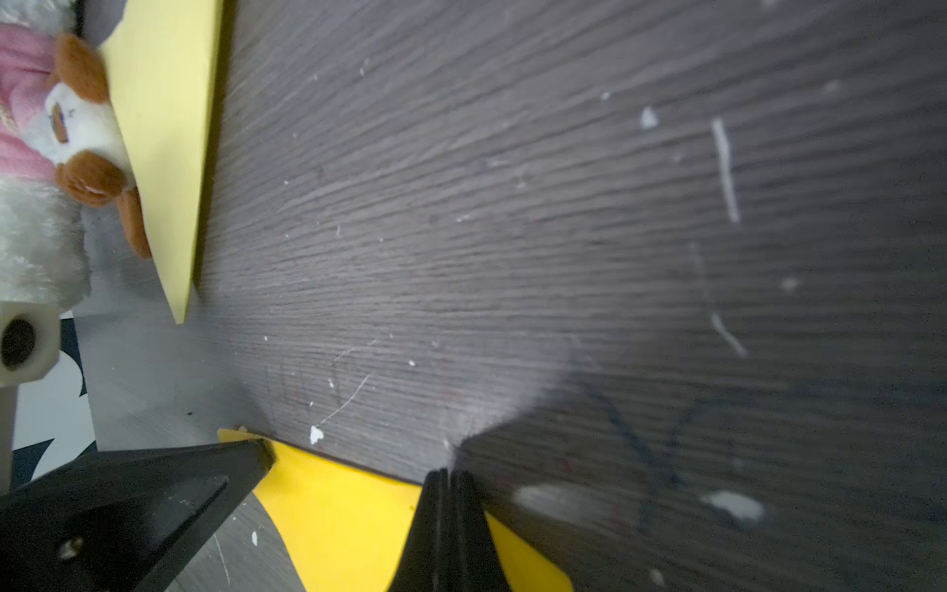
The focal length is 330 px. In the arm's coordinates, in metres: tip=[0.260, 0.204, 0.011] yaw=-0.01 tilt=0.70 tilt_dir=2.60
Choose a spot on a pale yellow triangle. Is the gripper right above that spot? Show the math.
Pale yellow triangle: pixel (163, 129)
Going straight down, the gripper lands at: (467, 479)
Offset right in the picture ≈ -0.173 m
Offset up in the picture ≈ 0.119 m
Picture right, in the arm's axes = (cos(yaw), sin(yaw)) = (cos(-0.01), sin(-0.01)) = (1.000, -0.010)
Picture up, in the arm's axes = (-sin(yaw), cos(yaw)) = (0.010, 1.000)
Move = offset right * picture right + offset up * picture up = -0.173 * (1.000, -0.010) + 0.119 * (0.010, 1.000) = (-0.172, 0.121) m
Target = tip + move = (0.260, 0.204) + (-0.172, 0.121) = (0.088, 0.325) m
Distance to move = sqrt((-0.172)^2 + 0.121^2) = 0.210 m
Lined up (within 0.02 m)? 0.210 >= 0.02, so no
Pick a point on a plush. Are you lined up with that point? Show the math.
Plush: pixel (87, 139)
Going straight down, the gripper lands at: (467, 479)
Offset right in the picture ≈ -0.229 m
Offset up in the picture ≈ 0.120 m
Picture right, in the arm's axes = (cos(yaw), sin(yaw)) = (cos(-0.01), sin(-0.01)) = (1.000, -0.010)
Picture up, in the arm's axes = (-sin(yaw), cos(yaw)) = (0.010, 1.000)
Move = offset right * picture right + offset up * picture up = -0.229 * (1.000, -0.010) + 0.120 * (0.010, 1.000) = (-0.228, 0.122) m
Target = tip + move = (0.260, 0.204) + (-0.228, 0.122) = (0.032, 0.326) m
Distance to move = sqrt((-0.228)^2 + 0.122^2) = 0.259 m
Lined up (within 0.02 m)? 0.259 >= 0.02, so no
